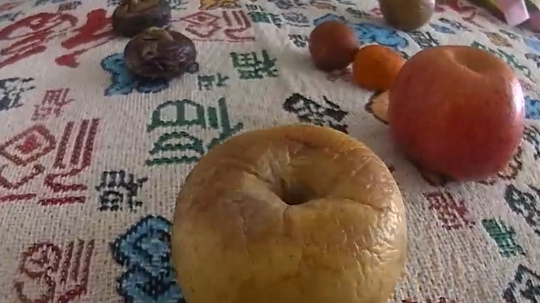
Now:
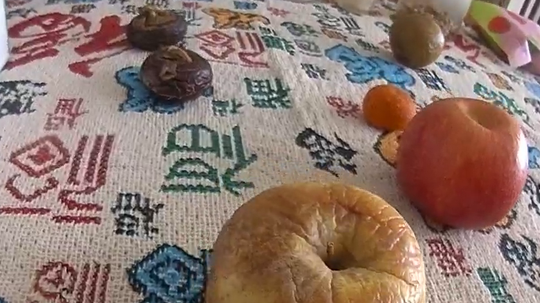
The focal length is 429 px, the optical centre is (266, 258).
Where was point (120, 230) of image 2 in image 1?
[104, 207]
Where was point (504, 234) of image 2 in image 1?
[510, 184]
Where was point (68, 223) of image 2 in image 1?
[53, 204]
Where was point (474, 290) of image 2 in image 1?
[479, 242]
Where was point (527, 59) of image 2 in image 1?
[524, 16]
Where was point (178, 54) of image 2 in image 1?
[159, 34]
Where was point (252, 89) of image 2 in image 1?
[238, 62]
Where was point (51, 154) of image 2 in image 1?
[38, 143]
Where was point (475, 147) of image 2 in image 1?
[464, 91]
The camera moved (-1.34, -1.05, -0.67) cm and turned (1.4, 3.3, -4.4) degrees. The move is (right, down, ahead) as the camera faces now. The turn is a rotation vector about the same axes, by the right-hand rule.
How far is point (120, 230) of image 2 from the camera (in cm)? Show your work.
Same point in image 1: (104, 207)
Lens distortion: too large to triangulate
Depth by eye: about 16.3 cm
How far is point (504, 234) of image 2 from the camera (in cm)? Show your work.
Same point in image 1: (510, 184)
Lens distortion: too large to triangulate
Depth by eye: about 21.0 cm
